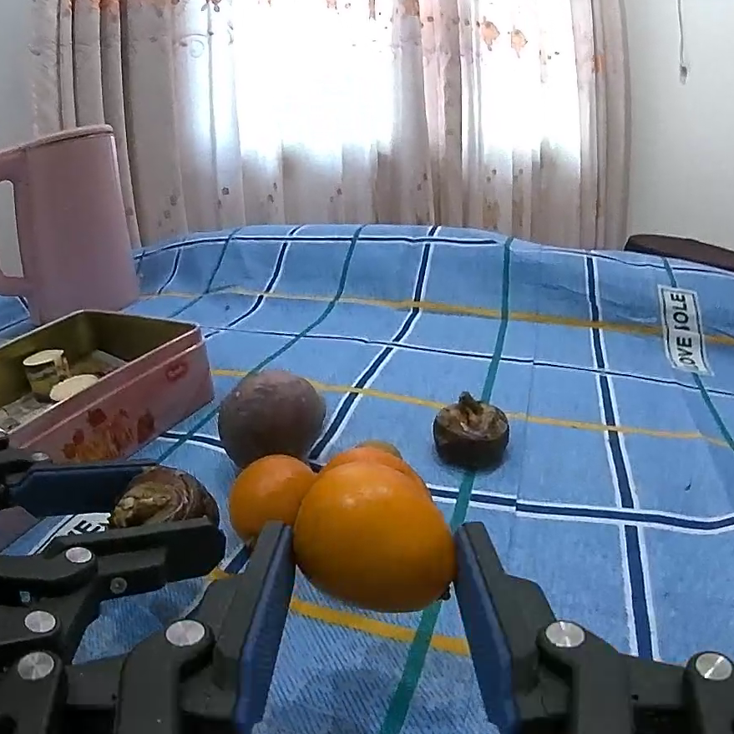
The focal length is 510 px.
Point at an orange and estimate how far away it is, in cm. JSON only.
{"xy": [371, 538], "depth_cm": 10.7}
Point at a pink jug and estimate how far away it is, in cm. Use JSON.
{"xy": [73, 240], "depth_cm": 46.7}
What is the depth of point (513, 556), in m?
0.19
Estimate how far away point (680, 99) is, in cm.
180.8
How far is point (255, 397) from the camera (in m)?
0.22
